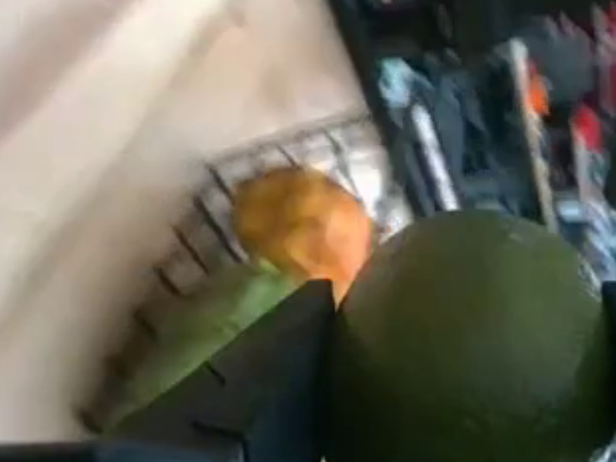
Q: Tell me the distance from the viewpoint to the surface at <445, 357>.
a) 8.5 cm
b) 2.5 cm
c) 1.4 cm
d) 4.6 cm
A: a) 8.5 cm
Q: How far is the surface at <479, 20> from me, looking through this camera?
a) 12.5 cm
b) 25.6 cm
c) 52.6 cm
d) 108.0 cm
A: c) 52.6 cm
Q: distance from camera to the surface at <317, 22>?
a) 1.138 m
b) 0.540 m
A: b) 0.540 m
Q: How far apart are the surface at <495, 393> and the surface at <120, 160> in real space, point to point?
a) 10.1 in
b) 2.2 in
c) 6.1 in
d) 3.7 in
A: a) 10.1 in
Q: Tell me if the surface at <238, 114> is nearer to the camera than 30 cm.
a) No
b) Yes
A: a) No
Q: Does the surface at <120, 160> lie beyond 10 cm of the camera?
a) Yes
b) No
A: a) Yes
